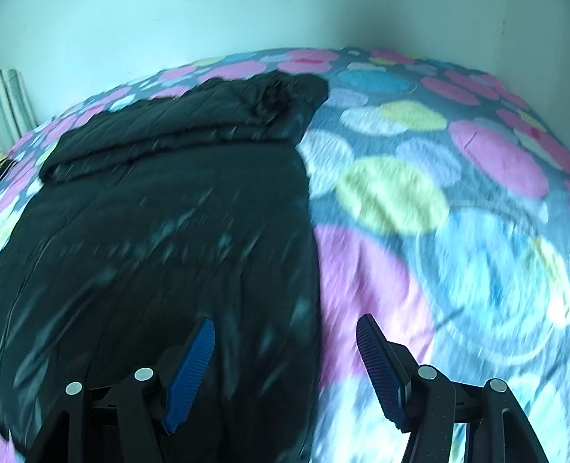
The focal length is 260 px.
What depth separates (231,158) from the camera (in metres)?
0.21

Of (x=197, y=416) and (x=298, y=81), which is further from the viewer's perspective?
(x=298, y=81)

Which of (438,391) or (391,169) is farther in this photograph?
(391,169)

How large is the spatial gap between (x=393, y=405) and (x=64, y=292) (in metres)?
0.19

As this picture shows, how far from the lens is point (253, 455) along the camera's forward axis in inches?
3.28

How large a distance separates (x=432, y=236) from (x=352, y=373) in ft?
0.38

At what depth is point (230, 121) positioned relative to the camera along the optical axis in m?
0.25

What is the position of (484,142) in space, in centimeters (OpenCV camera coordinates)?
(27.1, -13.1, 27.1)

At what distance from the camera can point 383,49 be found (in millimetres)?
614

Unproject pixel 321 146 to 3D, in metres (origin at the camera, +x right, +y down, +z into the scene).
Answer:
(0.039, -0.091, 0.268)

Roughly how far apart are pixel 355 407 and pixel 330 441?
2.1 centimetres

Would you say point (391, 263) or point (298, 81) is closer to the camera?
point (391, 263)

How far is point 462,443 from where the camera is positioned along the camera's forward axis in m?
0.08

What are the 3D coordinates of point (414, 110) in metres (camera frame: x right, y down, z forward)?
(0.187, -0.181, 0.325)

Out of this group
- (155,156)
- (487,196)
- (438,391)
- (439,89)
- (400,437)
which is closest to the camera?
(438,391)

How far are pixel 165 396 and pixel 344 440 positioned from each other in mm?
89

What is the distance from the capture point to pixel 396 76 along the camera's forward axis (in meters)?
0.45

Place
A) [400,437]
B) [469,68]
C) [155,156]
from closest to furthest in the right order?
[400,437] → [155,156] → [469,68]

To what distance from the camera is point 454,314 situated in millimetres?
130

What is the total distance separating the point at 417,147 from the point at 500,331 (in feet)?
0.69

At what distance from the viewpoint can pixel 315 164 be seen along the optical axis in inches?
9.73

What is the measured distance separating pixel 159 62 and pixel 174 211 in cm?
82.4

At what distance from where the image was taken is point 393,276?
152 mm
